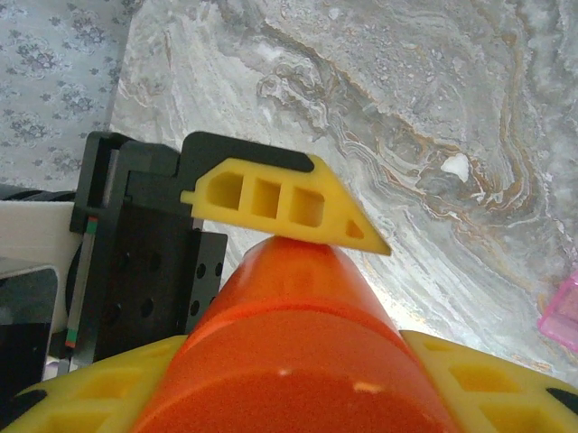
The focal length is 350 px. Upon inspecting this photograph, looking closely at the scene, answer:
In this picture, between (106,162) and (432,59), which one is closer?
(106,162)

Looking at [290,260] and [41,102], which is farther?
[41,102]

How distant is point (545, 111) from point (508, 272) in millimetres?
112

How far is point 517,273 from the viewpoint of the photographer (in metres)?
0.247

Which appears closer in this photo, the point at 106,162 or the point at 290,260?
the point at 290,260

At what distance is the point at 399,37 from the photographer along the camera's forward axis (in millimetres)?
286

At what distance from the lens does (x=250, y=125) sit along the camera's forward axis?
395mm

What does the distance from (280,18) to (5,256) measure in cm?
34.3

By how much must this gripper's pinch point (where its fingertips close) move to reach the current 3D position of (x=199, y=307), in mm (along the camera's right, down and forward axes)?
(-41, 4, 62)

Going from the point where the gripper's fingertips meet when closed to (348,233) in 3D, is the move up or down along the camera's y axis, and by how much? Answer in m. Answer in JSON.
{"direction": "up", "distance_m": 0.030}

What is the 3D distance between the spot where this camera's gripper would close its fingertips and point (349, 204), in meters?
0.044

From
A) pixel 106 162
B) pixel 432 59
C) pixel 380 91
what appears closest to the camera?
pixel 106 162

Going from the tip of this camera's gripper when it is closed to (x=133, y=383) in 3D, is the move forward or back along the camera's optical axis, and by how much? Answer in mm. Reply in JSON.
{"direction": "back", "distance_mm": 24}

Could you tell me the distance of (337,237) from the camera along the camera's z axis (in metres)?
0.105

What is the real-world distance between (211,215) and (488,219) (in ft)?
0.739

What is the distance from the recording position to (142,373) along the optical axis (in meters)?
0.070

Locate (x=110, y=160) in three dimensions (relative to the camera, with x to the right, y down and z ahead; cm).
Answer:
(-6.2, -2.0, 12.0)

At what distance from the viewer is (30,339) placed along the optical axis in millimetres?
84

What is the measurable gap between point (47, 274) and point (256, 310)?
82mm

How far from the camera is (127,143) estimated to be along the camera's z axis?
115 millimetres

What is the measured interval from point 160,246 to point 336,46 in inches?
10.58

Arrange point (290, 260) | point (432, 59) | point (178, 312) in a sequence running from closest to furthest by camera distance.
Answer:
point (290, 260), point (178, 312), point (432, 59)

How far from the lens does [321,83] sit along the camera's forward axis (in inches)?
13.16

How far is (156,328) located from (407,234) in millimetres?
220

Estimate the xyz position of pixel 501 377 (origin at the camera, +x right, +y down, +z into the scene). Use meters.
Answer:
(0.041, 0.031, 0.068)

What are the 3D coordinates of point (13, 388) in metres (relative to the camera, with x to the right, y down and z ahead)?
(-0.066, 0.041, 0.083)

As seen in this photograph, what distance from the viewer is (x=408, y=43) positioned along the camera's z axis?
282mm
